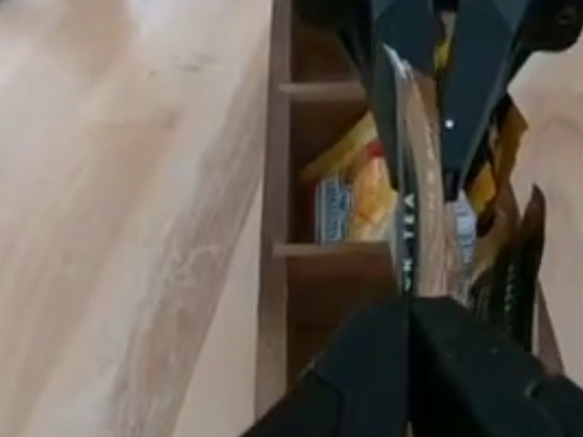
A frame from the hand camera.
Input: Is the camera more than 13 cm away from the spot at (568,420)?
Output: No.
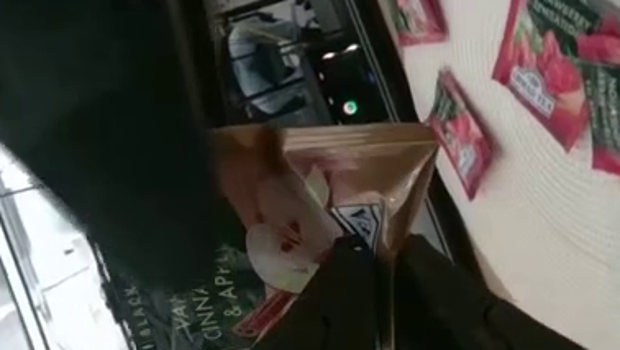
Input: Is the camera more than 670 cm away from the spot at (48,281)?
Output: No.
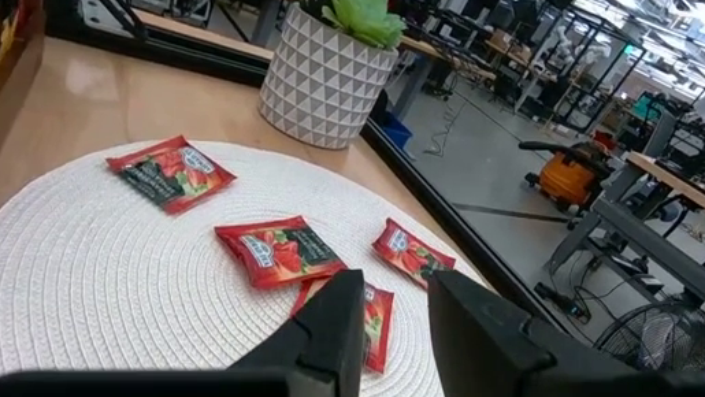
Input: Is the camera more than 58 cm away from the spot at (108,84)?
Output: No.
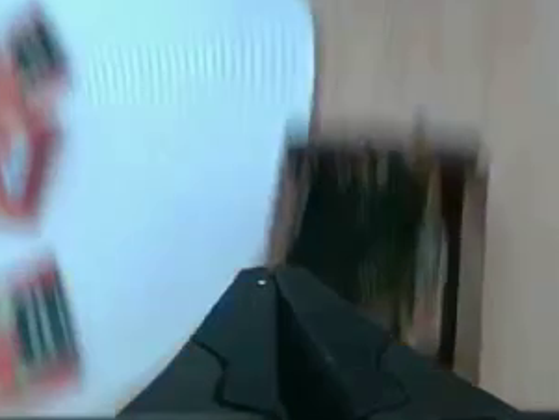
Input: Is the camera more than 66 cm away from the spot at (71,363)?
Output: No.
